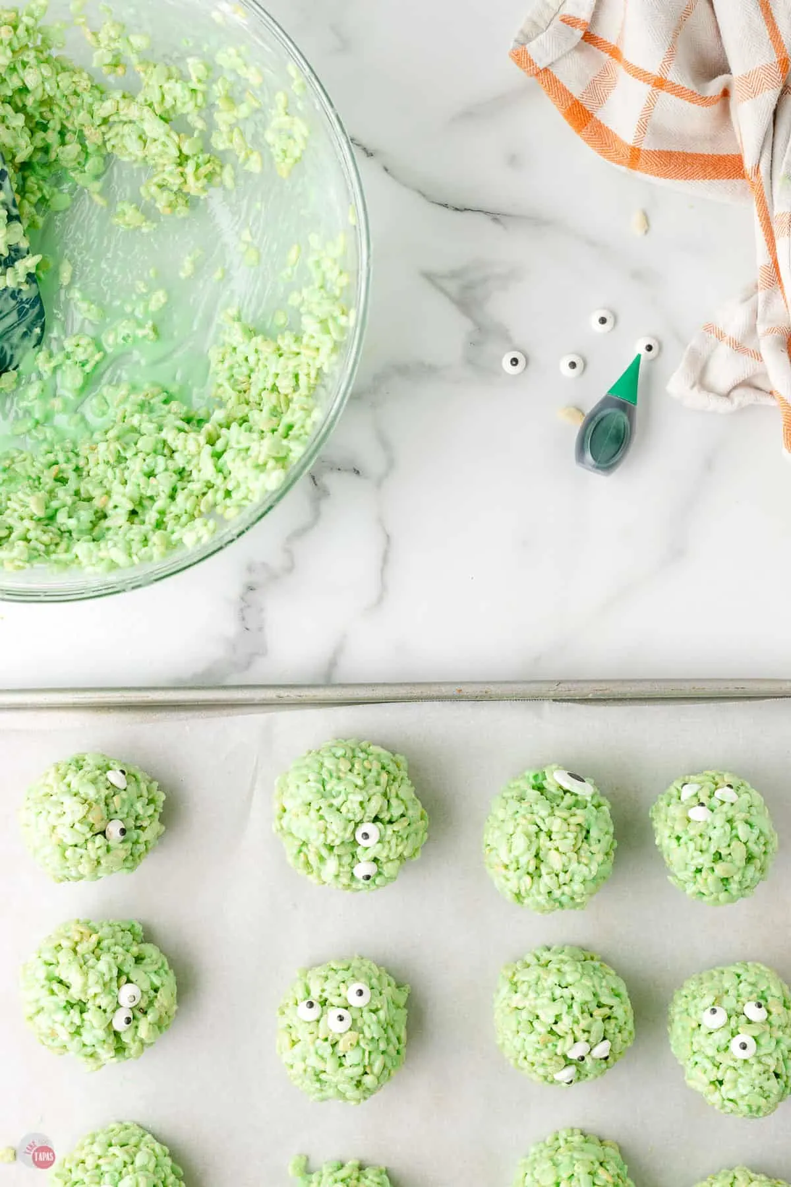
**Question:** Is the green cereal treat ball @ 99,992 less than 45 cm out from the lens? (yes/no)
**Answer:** no

